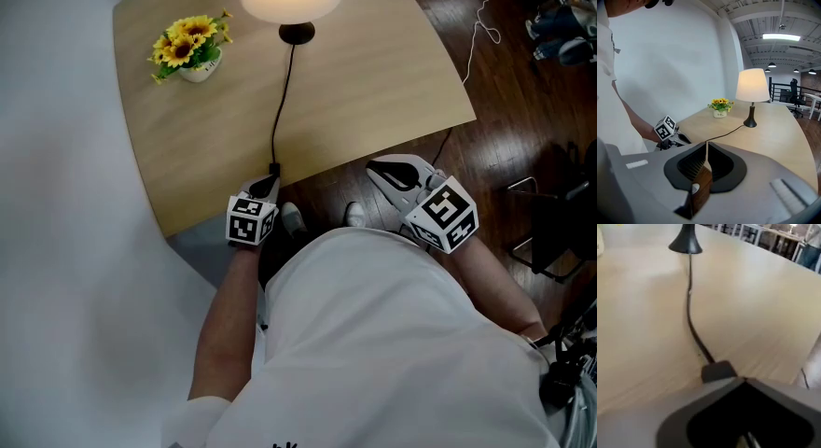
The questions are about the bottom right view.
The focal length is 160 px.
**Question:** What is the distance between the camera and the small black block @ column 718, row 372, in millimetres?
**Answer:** Maybe 127 mm.

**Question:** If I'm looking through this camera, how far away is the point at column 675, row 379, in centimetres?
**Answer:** 13.1 cm or so.

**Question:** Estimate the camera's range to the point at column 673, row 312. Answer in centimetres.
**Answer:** 19.2 cm.

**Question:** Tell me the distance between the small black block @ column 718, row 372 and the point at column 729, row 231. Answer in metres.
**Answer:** It comes to 4.743 m.

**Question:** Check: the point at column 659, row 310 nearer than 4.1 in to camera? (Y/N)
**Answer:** N.

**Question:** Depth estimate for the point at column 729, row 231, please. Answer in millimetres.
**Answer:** Its depth is about 3766 mm.

